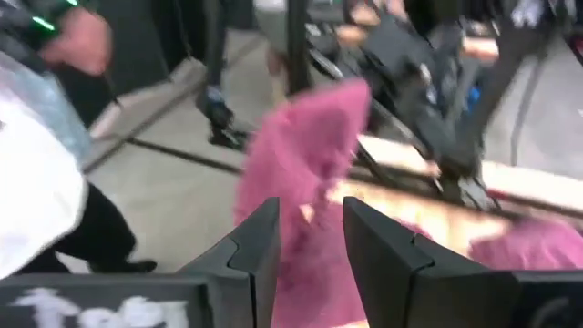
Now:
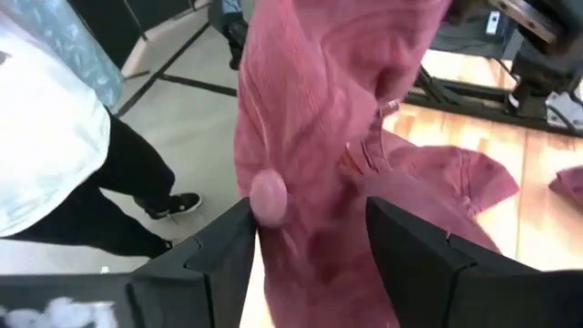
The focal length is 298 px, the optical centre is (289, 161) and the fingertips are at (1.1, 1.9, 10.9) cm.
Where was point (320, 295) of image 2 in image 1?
[284, 301]
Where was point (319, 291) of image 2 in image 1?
[284, 298]
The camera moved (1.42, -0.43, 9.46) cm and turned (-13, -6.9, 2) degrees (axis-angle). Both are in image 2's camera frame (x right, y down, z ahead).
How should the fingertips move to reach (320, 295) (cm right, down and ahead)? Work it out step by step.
In image 1: (284, 301)
Lens distortion: small
Corrected for the turn = (284, 301) rotated by (13, 6.9, -2) degrees = (323, 225)
Parallax in y = 225 - 295 = -70 px
Pixels from centre = 225 - 161 = 64 px
Depth = (focal length × move down - pixels from centre × move ahead) / parallax = (298 × (-0.43) - 64 × 9.46) / (-70) = (-128.14 - 605.44) / (-70) = -733.58 / (-70) = 10.5 cm
Right of the camera = (x - centre x) × depth / focal length = (320 - 289) × 10.5 / 298 = 1.1 cm
Down from the camera = (y - centre y) × depth / focal length = (295 - 161) × 10.5 / 298 = 4.7 cm
From the fingertips = (right, down, depth) - fingertips = (1.1, 4.7, 10.5) - (1.1, 1.9, 10.9) = (0.0, 2.8, -0.4) cm
Between the fingers? no
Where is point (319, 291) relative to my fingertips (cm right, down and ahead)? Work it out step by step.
In image 1: (284, 298)
Lens distortion: small
Corrected for the turn = (284, 298) rotated by (13, 6.9, -2) degrees = (323, 223)
Parallax in y = 223 - 291 = -68 px
Pixels from centre = 223 - 161 = 62 px
Depth = (focal length × move down - pixels from centre × move ahead) / parallax = (298 × (-0.43) - 62 × 9.46) / (-68) = (-128.14 - 586.52) / (-68) = -714.66 / (-68) = 10.5 cm
Right of the camera = (x - centre x) × depth / focal length = (319 - 289) × 10.5 / 298 = 1.1 cm
Down from the camera = (y - centre y) × depth / focal length = (291 - 161) × 10.5 / 298 = 4.6 cm
From the fingertips = (right, down, depth) - fingertips = (1.1, 4.6, 10.5) - (1.1, 1.9, 10.9) = (0.0, 2.7, -0.4) cm
Between the fingers? no
